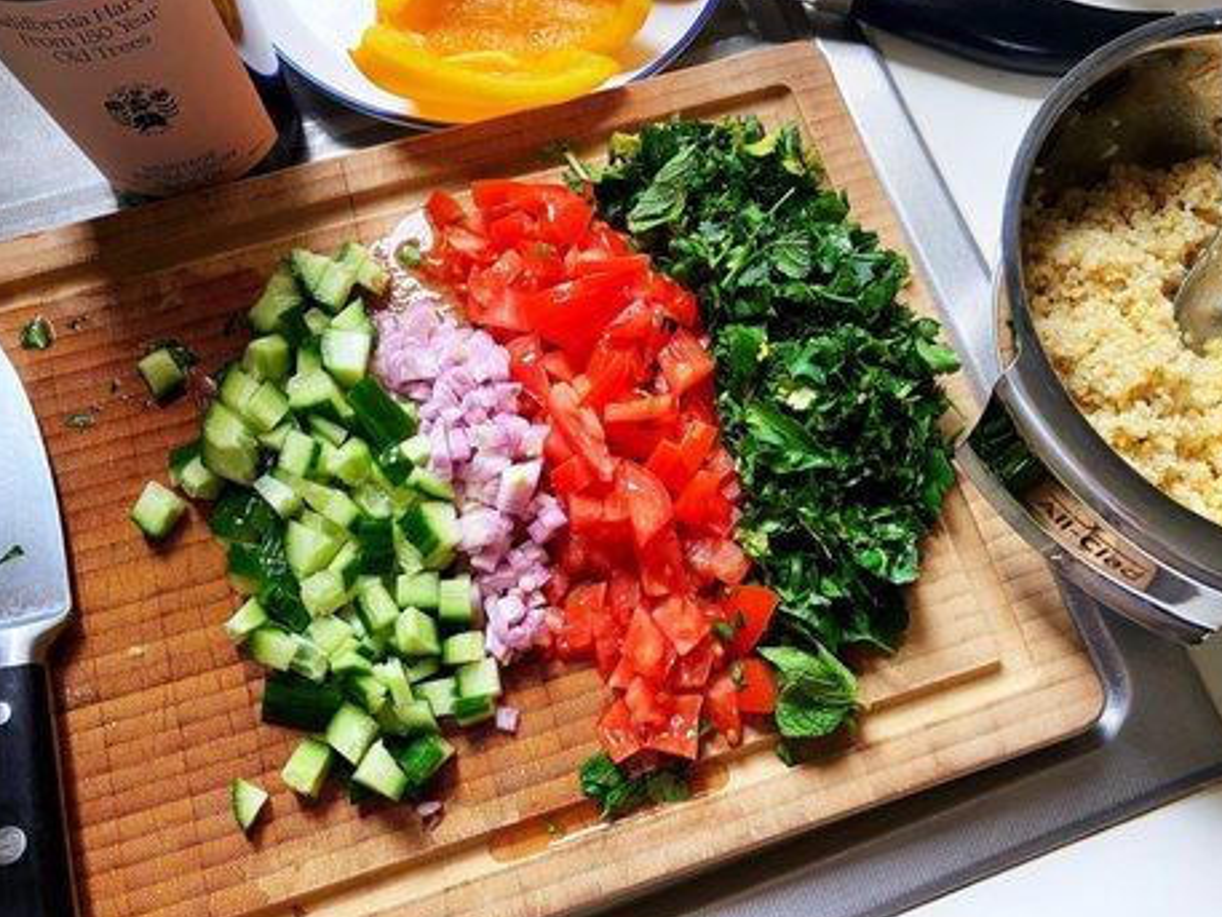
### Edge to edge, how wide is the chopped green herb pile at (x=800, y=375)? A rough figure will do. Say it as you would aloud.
three inches

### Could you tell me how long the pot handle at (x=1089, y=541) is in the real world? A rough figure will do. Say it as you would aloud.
four inches

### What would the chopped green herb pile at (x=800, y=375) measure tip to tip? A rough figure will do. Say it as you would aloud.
seven inches

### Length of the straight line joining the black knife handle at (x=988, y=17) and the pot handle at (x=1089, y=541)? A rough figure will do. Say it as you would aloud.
nine inches

